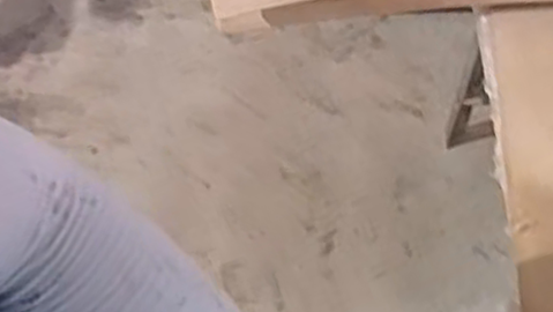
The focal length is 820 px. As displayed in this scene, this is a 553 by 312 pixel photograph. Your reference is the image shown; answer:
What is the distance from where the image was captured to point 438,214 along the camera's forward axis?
1.430 meters

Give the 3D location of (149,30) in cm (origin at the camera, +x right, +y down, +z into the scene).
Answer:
(-25.7, -25.5, 167.3)

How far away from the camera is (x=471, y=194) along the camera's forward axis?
1429mm

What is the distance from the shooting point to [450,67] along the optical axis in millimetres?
1559

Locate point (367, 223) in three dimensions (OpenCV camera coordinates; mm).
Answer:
(162, 119, 1441)

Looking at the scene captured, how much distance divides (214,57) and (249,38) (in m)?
0.081

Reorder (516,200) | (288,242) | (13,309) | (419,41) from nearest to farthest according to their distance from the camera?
1. (13,309)
2. (516,200)
3. (288,242)
4. (419,41)

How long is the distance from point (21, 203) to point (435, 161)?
1.221 meters

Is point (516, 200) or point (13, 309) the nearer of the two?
point (13, 309)

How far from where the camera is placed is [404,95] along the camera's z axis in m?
1.560

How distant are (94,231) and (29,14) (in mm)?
1488

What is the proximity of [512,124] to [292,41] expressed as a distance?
95.7cm

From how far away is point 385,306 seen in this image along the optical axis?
1.373m

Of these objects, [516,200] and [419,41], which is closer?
[516,200]

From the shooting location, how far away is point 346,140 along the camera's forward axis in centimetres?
153.5

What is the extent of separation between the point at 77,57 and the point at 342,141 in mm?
553

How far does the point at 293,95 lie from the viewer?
5.197ft

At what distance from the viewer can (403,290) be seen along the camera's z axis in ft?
4.522

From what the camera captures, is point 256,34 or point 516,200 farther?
point 256,34

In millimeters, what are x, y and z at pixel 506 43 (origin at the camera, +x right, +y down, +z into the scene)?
(217, -106, 757)

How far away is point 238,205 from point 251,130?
155 mm

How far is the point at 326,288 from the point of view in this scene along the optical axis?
1401mm

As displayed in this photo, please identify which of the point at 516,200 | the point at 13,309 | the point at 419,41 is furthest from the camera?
the point at 419,41
